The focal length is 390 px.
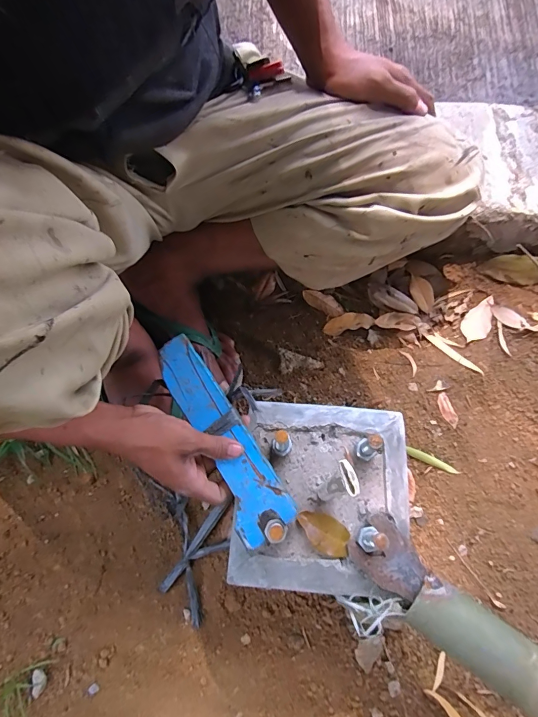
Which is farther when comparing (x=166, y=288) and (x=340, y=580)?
(x=166, y=288)

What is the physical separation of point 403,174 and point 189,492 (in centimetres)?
40.2

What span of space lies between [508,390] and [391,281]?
0.760 ft

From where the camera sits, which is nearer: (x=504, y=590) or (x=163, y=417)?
(x=163, y=417)

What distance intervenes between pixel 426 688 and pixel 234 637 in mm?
228

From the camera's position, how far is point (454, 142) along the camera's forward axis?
16.69 inches

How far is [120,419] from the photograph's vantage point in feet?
1.241

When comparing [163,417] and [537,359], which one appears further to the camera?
[537,359]

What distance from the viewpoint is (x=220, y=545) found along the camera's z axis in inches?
19.19

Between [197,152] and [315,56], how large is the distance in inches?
6.68

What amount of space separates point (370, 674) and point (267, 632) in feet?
0.415

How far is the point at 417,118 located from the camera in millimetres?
420

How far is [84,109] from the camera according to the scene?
0.753 ft

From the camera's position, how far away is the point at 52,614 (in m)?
0.481

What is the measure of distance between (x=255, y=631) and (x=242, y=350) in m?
0.371

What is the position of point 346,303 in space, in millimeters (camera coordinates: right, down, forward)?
(124, -89, 620)

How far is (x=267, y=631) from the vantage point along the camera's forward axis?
0.472 m

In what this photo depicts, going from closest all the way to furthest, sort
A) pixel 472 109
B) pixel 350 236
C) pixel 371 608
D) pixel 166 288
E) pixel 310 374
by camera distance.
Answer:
1. pixel 371 608
2. pixel 350 236
3. pixel 166 288
4. pixel 310 374
5. pixel 472 109

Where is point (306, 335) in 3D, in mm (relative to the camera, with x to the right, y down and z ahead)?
(59, -36, 611)

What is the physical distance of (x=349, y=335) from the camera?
60.4 centimetres

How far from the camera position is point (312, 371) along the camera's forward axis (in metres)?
0.575

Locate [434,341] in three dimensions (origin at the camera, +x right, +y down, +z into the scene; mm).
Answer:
(250, -26, 582)

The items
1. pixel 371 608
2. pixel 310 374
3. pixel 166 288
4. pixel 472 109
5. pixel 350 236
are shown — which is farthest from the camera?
pixel 472 109
